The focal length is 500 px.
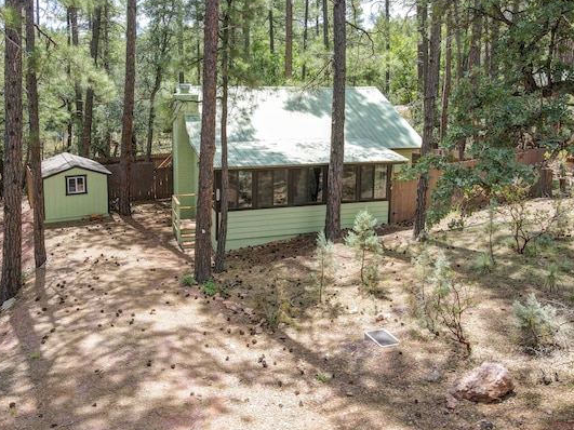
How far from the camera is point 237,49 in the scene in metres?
10.7

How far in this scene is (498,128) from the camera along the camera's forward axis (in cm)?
502

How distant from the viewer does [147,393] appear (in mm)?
6043

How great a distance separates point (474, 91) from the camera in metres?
5.47

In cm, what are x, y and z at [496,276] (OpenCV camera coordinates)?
(379, 110, 913)

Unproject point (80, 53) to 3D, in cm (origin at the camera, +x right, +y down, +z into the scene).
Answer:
(-484, -379, 1174)

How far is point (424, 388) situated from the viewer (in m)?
5.96

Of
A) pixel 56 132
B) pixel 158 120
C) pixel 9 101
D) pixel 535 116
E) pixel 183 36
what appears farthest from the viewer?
pixel 56 132

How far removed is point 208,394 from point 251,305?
325cm

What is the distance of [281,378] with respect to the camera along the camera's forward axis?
21.4ft

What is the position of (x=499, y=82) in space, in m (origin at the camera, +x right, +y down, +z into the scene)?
(2.31, -1.44, 5.48)

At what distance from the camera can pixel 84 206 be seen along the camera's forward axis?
54.5 ft

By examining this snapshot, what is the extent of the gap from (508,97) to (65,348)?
269 inches

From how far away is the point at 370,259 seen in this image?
10606 mm

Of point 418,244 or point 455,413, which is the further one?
point 418,244

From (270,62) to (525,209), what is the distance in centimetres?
1855

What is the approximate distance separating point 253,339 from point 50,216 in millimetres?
11119

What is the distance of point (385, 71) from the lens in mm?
26050

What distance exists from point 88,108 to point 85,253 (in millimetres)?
10577

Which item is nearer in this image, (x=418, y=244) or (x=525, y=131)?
(x=525, y=131)

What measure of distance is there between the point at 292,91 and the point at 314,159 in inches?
159

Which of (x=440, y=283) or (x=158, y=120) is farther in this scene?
(x=158, y=120)

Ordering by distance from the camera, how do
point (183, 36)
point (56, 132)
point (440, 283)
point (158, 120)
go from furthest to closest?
point (56, 132), point (158, 120), point (183, 36), point (440, 283)
